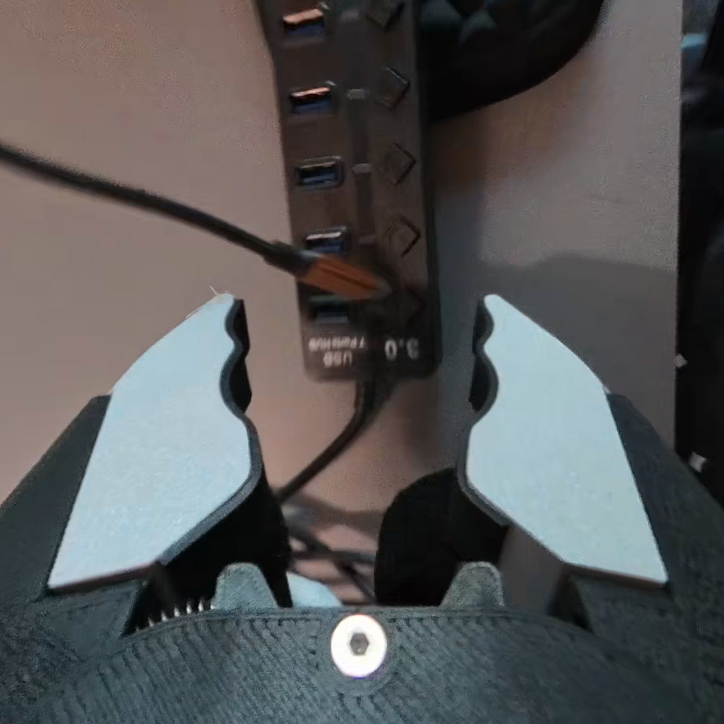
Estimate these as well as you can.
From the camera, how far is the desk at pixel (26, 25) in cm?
It's 20.5 centimeters away.
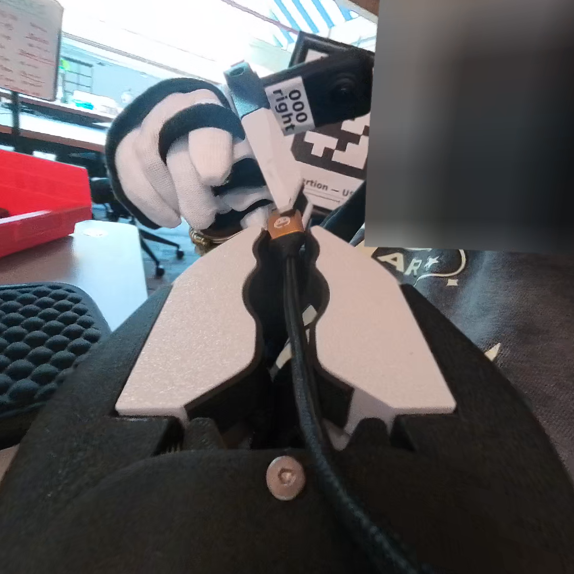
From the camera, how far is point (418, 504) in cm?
It's 5.0 centimeters away.
